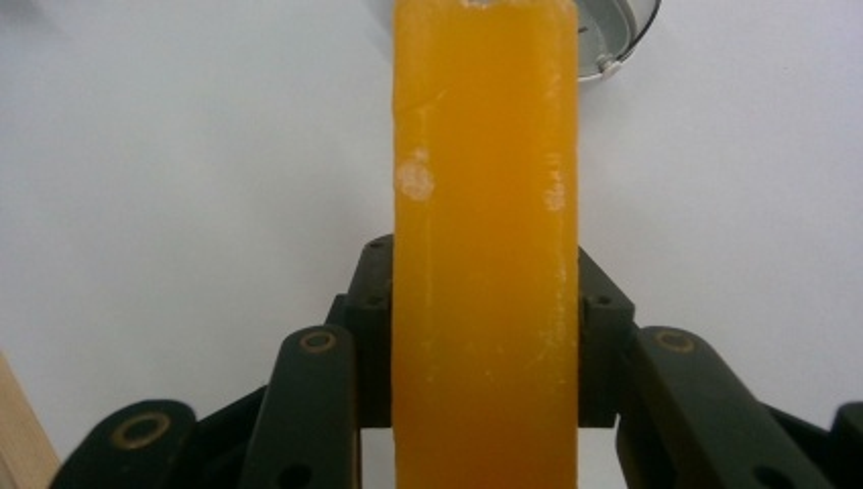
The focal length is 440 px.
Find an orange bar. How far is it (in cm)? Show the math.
Location: (483, 90)
Edges: (395, 244), (574, 244)
Apparent size = 574 − 395 = 179 px
True size ≈ 3.0 cm
Depth = focal length × true size / apparent size = 440 × 3.0 / 179 = 7.4 cm
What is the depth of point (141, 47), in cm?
23.3
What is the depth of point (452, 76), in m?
0.072
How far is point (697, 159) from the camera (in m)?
0.240
